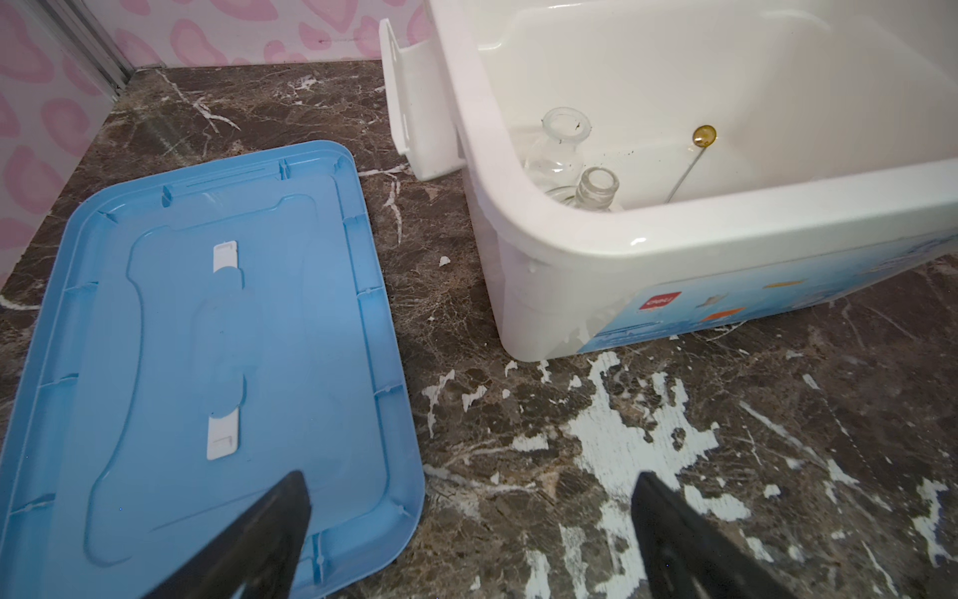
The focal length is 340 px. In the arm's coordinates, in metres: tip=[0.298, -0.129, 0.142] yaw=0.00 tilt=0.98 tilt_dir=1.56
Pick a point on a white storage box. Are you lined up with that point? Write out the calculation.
White storage box: at (816, 202)
Going straight down, the gripper lands at: (461, 497)
Offset right in the picture ≈ 0.096 m
Offset up in the picture ≈ 0.062 m
Picture right, in the arm's axes = (cos(yaw), sin(yaw)) = (cos(0.00), sin(0.00)) = (1.000, 0.000)
Picture up, in the arm's axes = (-sin(yaw), cos(yaw)) = (0.000, 1.000)
Move = offset right × picture right + offset up × picture up = 0.096 × (1.000, 0.000) + 0.062 × (0.000, 1.000) = (0.096, 0.062) m
New position = tip + move = (0.298, -0.129) + (0.096, 0.062) = (0.394, -0.067) m
Length of the move = √(0.096² + 0.062²) = 0.114 m
Lined up (within 0.02 m)? 0.114 ≥ 0.02, so no
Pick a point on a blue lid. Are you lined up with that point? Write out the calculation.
Blue lid: at (214, 369)
Going straight down, the gripper lands at: (461, 497)
Offset right in the picture ≈ -0.177 m
Offset up in the picture ≈ 0.078 m
Picture right, in the arm's axes = (cos(yaw), sin(yaw)) = (cos(0.00), sin(0.00)) = (1.000, 0.000)
Picture up, in the arm's axes = (-sin(yaw), cos(yaw)) = (0.000, 1.000)
Move = offset right × picture right + offset up × picture up = -0.177 × (1.000, 0.000) + 0.078 × (0.000, 1.000) = (-0.177, 0.078) m
New position = tip + move = (0.298, -0.129) + (-0.177, 0.078) = (0.121, -0.051) m
Length of the move = √((-0.177)² + 0.078²) = 0.193 m
Lined up (within 0.02 m)? 0.193 ≥ 0.02, so no
